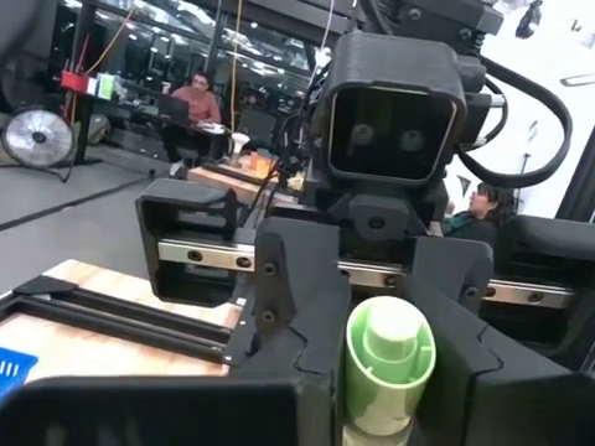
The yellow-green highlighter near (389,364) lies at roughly 0.07 m from the camera.
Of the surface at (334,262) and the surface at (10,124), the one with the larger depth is the surface at (10,124).
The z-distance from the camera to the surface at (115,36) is 4.21 m.
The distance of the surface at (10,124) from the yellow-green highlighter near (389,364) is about 4.43 m.
